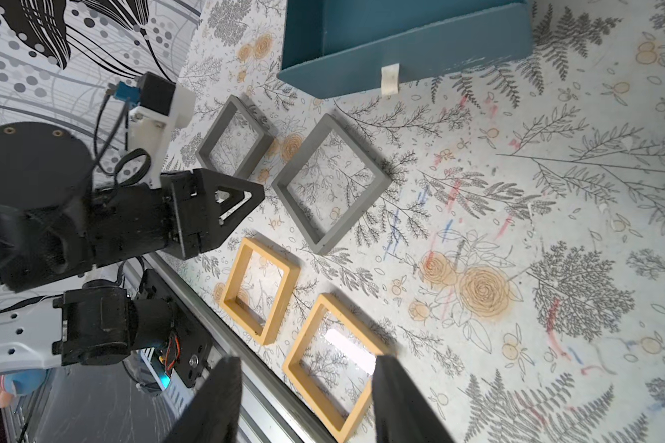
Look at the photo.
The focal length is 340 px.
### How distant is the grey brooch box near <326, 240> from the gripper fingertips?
around 27.0 cm

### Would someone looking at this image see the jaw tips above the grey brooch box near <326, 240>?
no

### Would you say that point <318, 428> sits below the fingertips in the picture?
yes

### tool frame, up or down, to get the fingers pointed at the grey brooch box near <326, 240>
down

